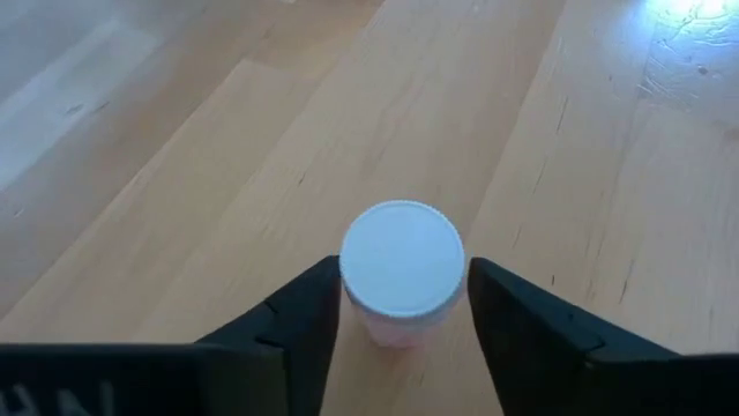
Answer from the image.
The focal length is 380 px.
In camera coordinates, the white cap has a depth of 7.9 centimeters.
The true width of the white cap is 2.6 centimeters.
